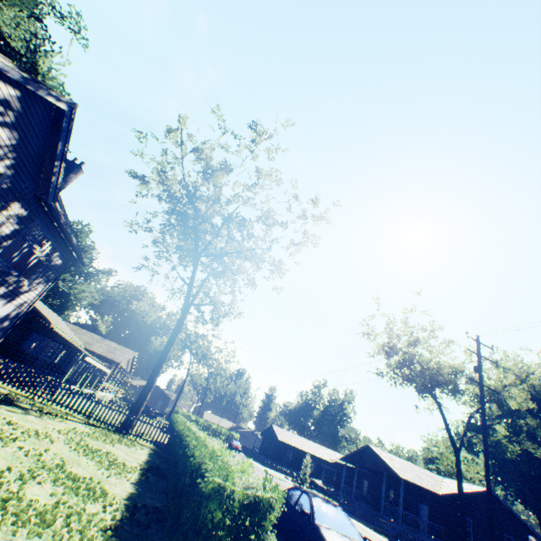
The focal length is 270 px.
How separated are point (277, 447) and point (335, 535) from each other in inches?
1941

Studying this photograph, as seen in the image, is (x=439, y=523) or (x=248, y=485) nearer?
(x=248, y=485)

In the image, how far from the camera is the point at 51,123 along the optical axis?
9.30m

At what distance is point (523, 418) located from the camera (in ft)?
119

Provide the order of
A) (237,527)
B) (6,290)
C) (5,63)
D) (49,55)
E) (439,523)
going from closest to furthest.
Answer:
(237,527) → (5,63) → (6,290) → (439,523) → (49,55)

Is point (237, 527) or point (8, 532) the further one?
point (8, 532)

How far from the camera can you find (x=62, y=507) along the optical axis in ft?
17.6

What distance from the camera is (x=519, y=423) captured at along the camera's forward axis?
2247 centimetres

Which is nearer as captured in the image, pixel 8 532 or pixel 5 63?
pixel 8 532

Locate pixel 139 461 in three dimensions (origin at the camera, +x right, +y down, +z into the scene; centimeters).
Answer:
(-573, 831, 1180)

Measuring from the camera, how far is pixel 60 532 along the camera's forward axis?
4.45 m

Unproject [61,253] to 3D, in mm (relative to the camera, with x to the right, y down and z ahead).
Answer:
(-10012, -829, 12945)

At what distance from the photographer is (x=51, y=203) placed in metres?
10.2

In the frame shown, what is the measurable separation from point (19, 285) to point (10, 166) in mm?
5336

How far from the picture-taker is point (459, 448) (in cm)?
2248

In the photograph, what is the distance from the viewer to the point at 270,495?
384cm

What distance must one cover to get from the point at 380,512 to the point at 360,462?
5.61 metres

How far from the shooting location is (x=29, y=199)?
9859 millimetres

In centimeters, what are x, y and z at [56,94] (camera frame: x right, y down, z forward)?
(-654, -538, 826)

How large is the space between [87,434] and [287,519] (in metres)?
10.1

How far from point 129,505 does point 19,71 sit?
37.7ft

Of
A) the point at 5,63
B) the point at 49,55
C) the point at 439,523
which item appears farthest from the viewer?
the point at 49,55

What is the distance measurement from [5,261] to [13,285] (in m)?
3.09
